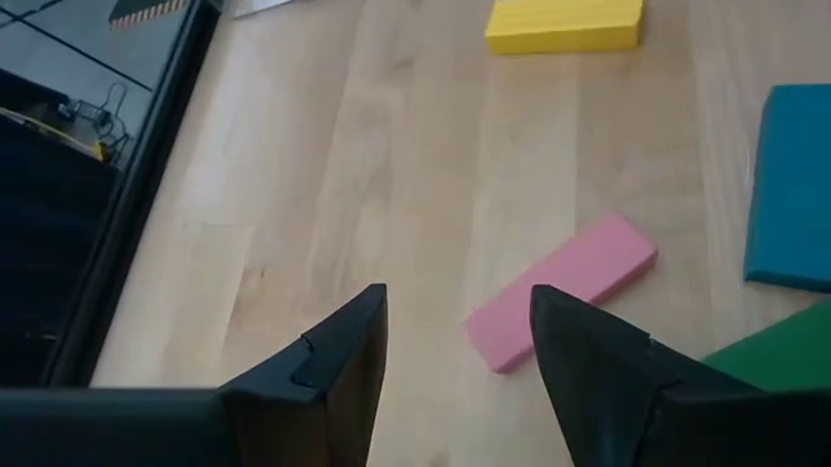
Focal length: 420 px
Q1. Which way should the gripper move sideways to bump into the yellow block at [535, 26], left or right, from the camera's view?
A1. Right

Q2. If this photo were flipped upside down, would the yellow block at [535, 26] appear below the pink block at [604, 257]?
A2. Yes

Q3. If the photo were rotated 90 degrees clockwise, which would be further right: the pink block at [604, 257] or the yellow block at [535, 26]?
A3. The yellow block

